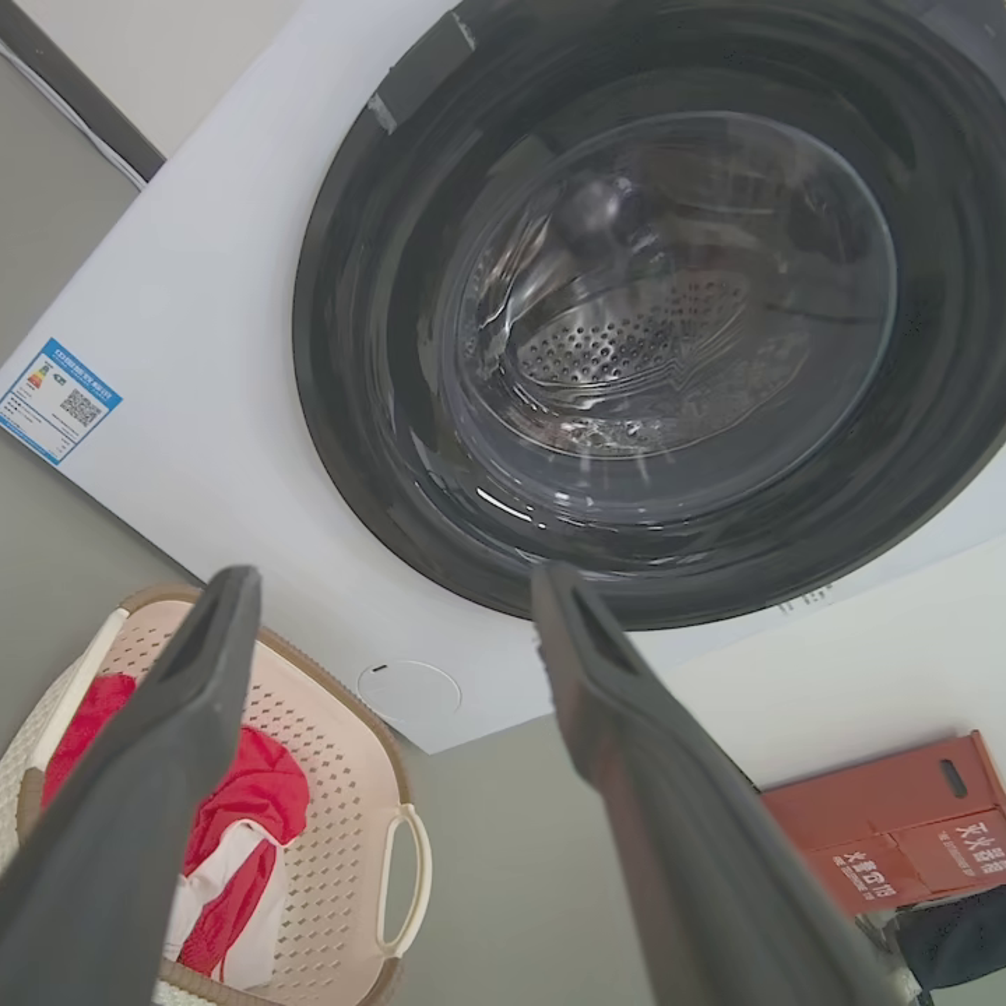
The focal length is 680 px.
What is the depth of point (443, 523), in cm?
55.4
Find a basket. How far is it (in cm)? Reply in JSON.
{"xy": [336, 968], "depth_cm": 48.8}
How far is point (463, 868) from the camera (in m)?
0.767
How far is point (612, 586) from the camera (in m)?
0.567
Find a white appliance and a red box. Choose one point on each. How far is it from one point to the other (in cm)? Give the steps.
White appliance: pixel (144, 389), depth ≈ 53.5 cm
Red box: pixel (907, 829), depth ≈ 126.1 cm
Difference in the image plane ≈ 137.4 cm
Depth difference = 126.1 − 53.5 = 72.6 cm
Distance = √(difference in the image plane² + depth difference²) = √(137.4² + 72.6²) = 155.4 cm
